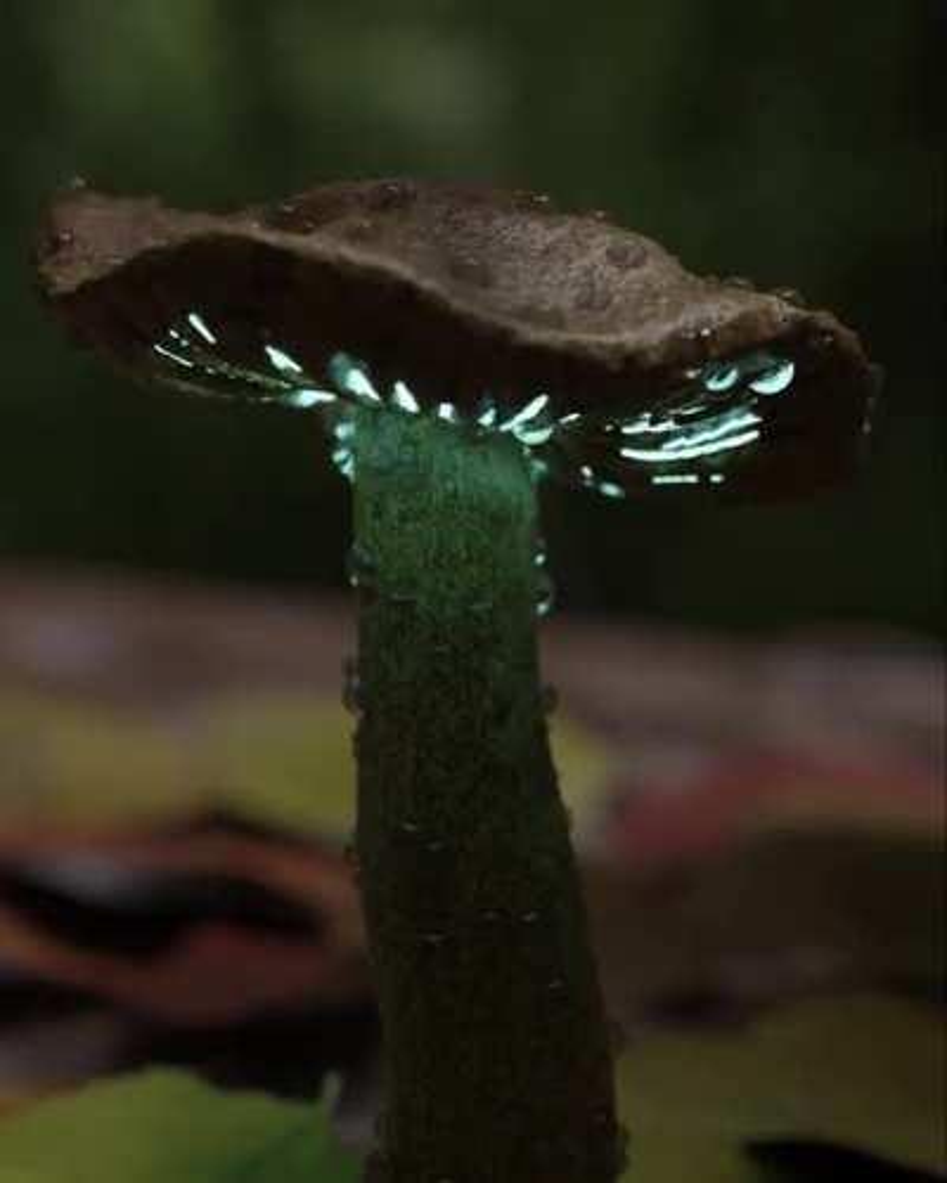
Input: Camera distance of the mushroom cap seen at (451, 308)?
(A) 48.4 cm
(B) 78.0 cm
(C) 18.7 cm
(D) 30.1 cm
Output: C
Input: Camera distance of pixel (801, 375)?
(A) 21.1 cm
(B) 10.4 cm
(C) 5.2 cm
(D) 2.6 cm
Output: A
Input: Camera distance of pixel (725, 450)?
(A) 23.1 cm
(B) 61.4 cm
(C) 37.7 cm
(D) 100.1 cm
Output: A
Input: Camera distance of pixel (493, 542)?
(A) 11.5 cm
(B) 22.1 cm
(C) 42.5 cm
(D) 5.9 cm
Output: B
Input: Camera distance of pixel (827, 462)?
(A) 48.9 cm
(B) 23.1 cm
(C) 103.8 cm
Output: B
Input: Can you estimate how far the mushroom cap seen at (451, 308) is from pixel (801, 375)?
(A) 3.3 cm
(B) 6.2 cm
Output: A
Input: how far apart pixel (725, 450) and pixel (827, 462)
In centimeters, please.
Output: 0.7 cm
